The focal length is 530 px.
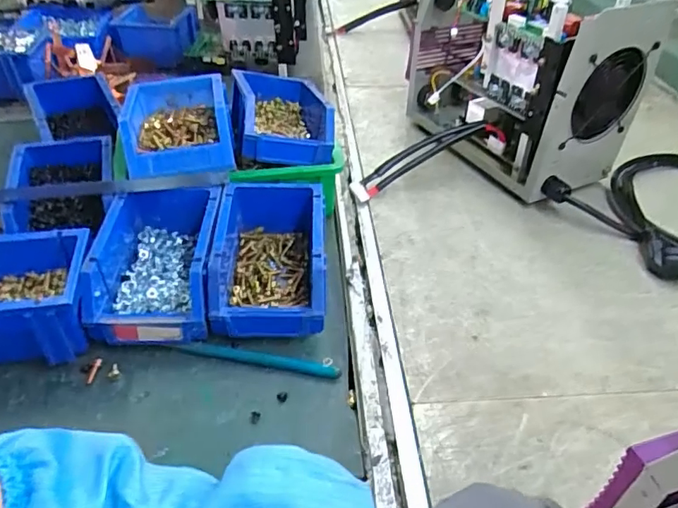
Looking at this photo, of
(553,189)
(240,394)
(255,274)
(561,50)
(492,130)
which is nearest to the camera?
(240,394)

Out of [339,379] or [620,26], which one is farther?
[620,26]

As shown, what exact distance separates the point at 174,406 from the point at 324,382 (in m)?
0.122

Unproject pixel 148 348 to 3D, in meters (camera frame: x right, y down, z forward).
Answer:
(-0.166, 0.083, 0.460)

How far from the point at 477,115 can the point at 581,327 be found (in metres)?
0.359

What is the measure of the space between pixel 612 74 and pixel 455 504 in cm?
50.3

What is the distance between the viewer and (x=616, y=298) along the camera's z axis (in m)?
0.558

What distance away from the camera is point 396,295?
1.828 feet

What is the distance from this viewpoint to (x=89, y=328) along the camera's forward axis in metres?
0.440

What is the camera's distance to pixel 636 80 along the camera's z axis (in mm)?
622

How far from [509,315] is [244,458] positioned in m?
0.333

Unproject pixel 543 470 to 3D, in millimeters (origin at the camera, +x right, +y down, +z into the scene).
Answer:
(162, 171, 406)

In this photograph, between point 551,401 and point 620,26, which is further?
point 620,26

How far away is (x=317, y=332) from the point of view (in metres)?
0.481

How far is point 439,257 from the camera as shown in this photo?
59.7 centimetres

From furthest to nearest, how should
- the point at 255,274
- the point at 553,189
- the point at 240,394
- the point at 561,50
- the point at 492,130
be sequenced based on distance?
the point at 492,130, the point at 553,189, the point at 561,50, the point at 255,274, the point at 240,394

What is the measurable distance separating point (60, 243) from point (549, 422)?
1.495ft

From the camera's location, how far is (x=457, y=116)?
2.711 ft

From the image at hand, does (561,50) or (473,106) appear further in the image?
(473,106)

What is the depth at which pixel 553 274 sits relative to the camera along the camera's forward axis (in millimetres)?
586

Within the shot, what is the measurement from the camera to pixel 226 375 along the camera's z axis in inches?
17.58

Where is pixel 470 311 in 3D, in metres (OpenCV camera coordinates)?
(0.134, 0.059, 0.535)

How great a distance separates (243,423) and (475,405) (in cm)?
19.8
